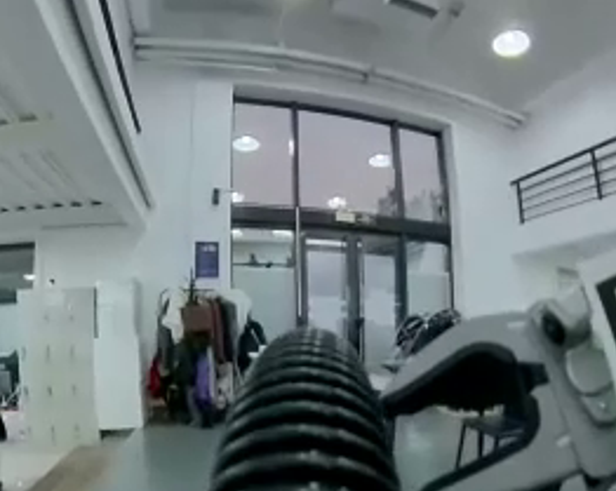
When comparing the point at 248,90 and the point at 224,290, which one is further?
the point at 248,90

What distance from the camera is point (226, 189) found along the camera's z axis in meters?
4.854

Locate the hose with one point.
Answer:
[295,461]

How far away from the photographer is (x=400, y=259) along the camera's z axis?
5.650 m

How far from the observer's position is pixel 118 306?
3.788m

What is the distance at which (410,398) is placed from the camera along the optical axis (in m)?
0.202

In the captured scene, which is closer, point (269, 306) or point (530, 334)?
point (530, 334)

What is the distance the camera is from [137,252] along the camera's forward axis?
4.296 metres

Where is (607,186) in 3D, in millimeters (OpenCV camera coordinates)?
(4307, -1135, 4518)

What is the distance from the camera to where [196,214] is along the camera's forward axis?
182.84 inches

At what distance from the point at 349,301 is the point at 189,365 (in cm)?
253.7

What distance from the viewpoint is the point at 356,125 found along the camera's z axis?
6082 millimetres

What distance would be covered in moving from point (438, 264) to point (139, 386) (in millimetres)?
4879

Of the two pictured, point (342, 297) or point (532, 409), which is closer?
point (532, 409)

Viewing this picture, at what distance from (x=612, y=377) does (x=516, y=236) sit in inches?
271.56

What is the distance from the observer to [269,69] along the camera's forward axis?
5.248 meters

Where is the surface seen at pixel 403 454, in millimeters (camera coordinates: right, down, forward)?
(788, 1616, 2423)

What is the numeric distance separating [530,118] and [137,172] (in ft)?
21.166
